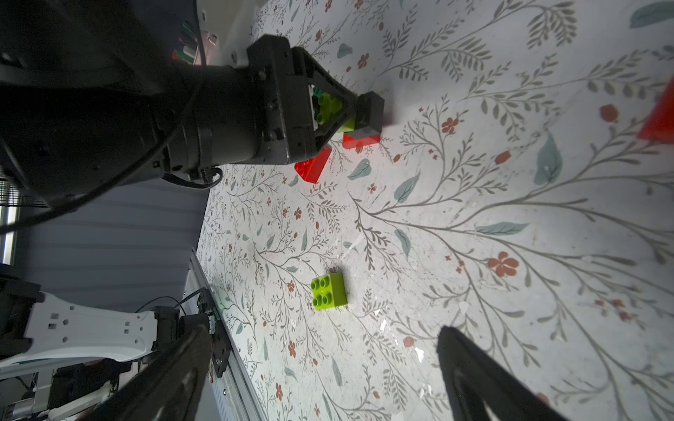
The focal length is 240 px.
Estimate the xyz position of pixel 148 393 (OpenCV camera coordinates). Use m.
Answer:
(-0.048, 0.047, 0.064)

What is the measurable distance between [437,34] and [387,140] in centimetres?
9.6

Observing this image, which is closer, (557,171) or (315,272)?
(557,171)

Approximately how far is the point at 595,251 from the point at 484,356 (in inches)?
4.48

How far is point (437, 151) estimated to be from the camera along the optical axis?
0.663ft

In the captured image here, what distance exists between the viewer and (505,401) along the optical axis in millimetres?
61

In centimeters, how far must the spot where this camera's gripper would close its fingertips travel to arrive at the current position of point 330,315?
18.8

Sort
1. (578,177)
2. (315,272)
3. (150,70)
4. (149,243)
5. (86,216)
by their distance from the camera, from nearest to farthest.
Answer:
(150,70), (578,177), (315,272), (86,216), (149,243)

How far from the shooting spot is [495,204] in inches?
6.54

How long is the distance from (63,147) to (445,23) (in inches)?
10.95

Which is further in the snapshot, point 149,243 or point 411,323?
point 149,243

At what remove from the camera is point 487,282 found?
0.164 meters

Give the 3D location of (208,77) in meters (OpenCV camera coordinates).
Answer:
(-0.067, -0.068, 0.135)

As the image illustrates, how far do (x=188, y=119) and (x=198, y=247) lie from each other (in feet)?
2.202

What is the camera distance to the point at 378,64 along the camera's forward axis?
26.4 cm

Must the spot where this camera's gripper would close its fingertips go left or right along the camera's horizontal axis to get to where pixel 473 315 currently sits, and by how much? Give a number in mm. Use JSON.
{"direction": "right", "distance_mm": 104}

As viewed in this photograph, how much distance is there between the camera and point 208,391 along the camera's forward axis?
505mm

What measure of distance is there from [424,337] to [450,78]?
203mm

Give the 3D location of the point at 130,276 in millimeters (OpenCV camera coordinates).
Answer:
(-557, 186, 670)

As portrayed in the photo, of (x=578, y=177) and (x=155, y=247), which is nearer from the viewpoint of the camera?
(x=578, y=177)

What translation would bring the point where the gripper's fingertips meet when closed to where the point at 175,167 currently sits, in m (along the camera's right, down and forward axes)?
(-0.090, -0.072, 0.045)

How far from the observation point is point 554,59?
5.97 inches

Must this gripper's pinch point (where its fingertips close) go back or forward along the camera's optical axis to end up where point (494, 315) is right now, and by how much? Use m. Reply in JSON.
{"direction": "forward", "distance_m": 0.063}

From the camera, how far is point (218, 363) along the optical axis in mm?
461

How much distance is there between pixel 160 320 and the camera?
45.1cm

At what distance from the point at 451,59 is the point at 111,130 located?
0.244 m

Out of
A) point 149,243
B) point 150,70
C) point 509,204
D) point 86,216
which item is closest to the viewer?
point 150,70
